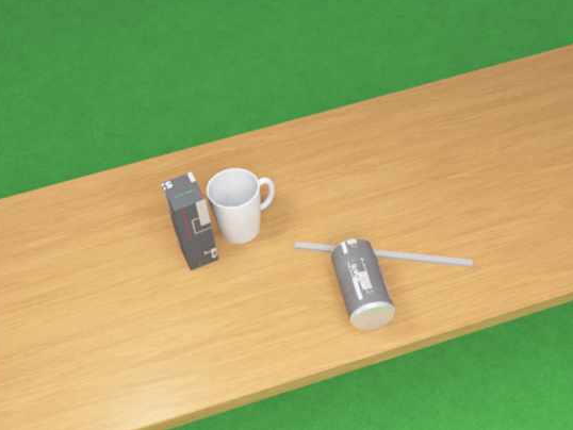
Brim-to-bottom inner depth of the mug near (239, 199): 9.4 centimetres
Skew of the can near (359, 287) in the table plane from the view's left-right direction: 79°
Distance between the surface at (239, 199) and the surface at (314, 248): 15.3 centimetres
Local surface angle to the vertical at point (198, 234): 0°
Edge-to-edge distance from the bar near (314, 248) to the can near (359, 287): 0.9 centimetres
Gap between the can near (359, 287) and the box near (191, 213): 18.0 centimetres
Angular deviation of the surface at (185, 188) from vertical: 90°
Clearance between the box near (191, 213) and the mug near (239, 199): 1.4 centimetres
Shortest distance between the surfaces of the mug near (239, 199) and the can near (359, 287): 13.4 centimetres
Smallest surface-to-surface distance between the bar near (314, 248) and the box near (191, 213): 12.4 centimetres
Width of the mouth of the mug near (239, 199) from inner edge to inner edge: 7.9 centimetres
